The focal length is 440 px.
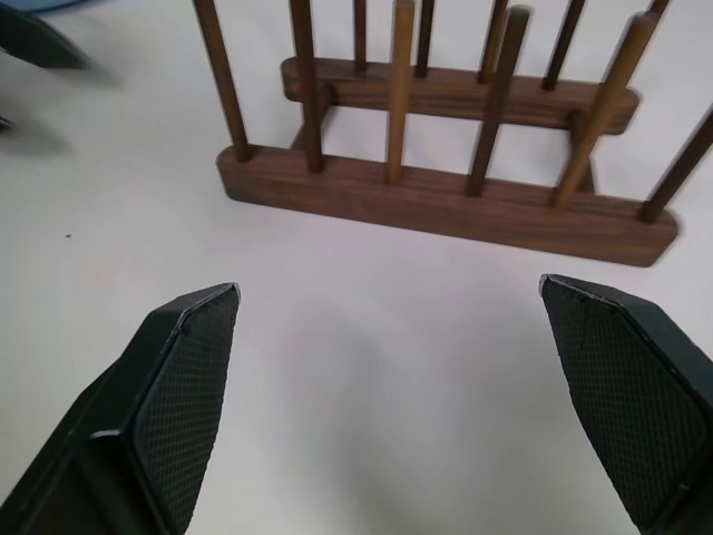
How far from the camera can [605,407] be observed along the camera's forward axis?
77 mm

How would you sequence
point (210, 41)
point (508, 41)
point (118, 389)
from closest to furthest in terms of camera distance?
point (118, 389), point (508, 41), point (210, 41)

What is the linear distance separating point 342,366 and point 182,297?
0.096 meters

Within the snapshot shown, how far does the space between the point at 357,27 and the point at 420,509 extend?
0.805 feet

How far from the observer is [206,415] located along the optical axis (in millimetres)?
79

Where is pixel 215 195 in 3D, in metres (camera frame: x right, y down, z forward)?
(-0.072, -0.039, 0.236)

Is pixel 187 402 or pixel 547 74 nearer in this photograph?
pixel 187 402

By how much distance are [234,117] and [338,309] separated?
3.97 inches

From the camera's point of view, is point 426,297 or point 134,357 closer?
point 134,357

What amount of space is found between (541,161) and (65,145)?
0.909 ft

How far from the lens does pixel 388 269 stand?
0.202m

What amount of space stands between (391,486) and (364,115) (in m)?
0.212

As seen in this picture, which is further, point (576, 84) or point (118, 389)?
point (576, 84)

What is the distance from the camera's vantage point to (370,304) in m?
0.190

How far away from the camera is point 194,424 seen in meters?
0.074

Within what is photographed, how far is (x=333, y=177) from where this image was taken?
0.706ft

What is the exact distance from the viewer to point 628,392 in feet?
0.231

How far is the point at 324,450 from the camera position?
154 mm

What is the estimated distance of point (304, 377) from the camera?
0.170m

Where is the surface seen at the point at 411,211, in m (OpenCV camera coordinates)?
(0.029, -0.026, 0.207)

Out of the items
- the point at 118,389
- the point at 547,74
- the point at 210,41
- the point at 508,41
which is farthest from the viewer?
the point at 547,74

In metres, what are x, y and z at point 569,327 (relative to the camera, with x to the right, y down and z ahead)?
(0.045, 0.012, 0.091)

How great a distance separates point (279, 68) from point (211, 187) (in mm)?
118
